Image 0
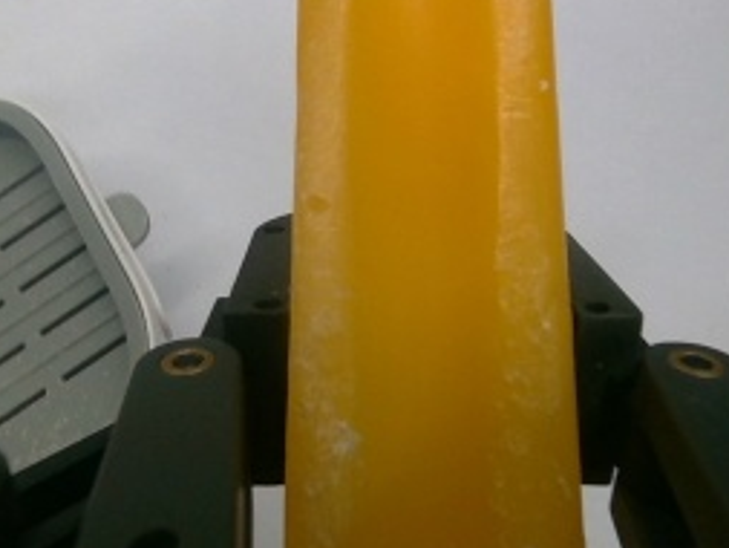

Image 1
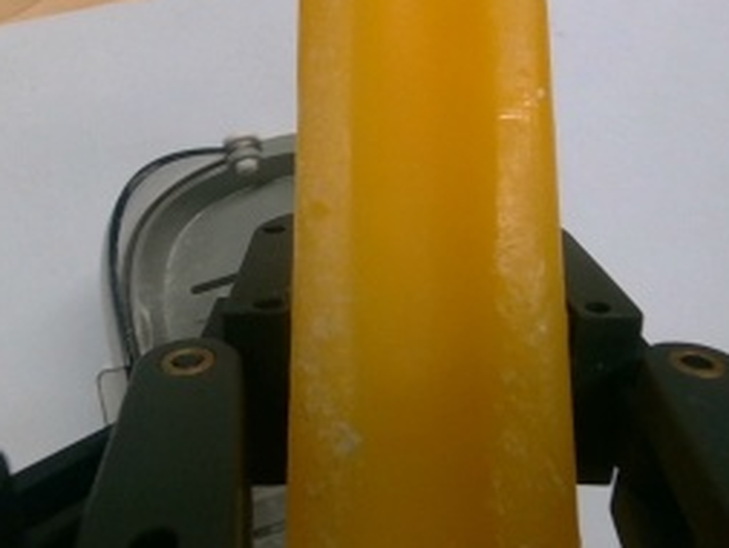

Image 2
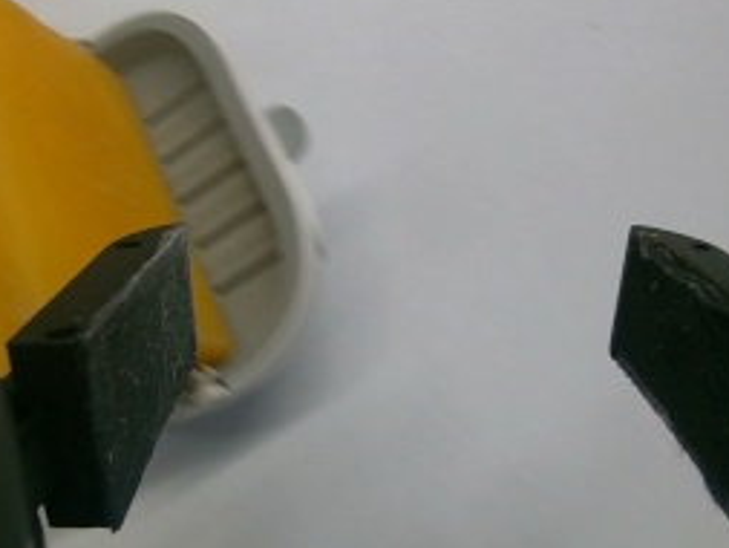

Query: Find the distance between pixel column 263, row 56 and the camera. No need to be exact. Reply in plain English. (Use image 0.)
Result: About 276 mm from the camera.
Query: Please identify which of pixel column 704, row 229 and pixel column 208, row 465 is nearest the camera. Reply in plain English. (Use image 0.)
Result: The closer one is pixel column 208, row 465.
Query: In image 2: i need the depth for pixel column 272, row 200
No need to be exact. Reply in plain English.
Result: Roughly 197 mm.
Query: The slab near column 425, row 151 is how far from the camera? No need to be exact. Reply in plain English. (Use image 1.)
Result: The depth is 76 mm.
